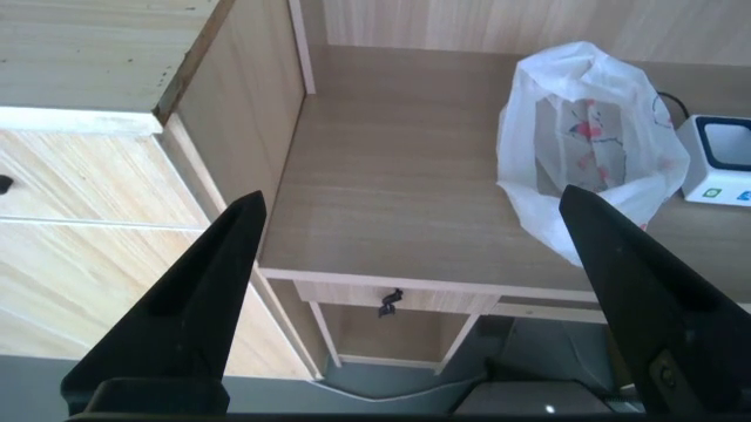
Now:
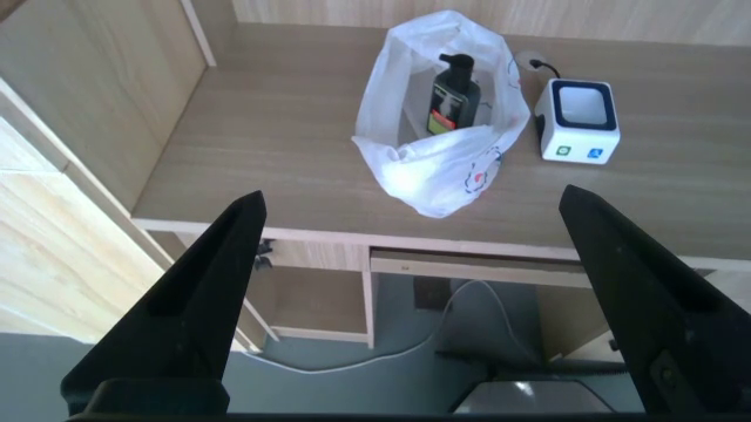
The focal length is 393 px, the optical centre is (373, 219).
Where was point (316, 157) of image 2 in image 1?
[442, 198]
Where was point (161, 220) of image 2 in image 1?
[288, 270]
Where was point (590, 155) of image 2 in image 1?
[741, 197]
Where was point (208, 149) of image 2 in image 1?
[326, 188]
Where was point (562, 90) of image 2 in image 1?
[707, 128]
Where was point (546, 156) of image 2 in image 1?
[690, 198]
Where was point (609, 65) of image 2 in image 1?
[728, 93]
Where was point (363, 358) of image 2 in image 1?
[427, 385]
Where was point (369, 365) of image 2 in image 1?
[432, 392]
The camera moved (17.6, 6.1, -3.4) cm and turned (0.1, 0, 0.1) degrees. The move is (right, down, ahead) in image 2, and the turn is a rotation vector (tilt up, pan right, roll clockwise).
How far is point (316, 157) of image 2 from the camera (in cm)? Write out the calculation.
In image 1: (442, 198)
Lens distortion: small
Corrected for the turn = (442, 198) rotated by (-0.1, 0, -0.1) degrees = (442, 199)
Parallax in x = 442 - 316 = 126 px
Pixels from centre = 442 - 373 = 69 px
Depth = (focal length × move right - pixels from centre × move ahead) / parallax = (393 × 17.6 - 69 × (-3.4)) / 126 = (6916.8 - (-234.6)) / 126 = 7151.4 / 126 = 56.8 cm
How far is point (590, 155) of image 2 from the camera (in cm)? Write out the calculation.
In image 1: (741, 197)
Lens distortion: small
Corrected for the turn = (741, 197) rotated by (-0.1, 0, -0.1) degrees = (741, 197)
Parallax in x = 741 - 590 = 151 px
Pixels from centre = 741 - 373 = 368 px
Depth = (focal length × move right - pixels from centre × move ahead) / parallax = (393 × 17.6 - 368 × (-3.4)) / 151 = (6916.8 - (-1251.2)) / 151 = 8168 / 151 = 54.1 cm
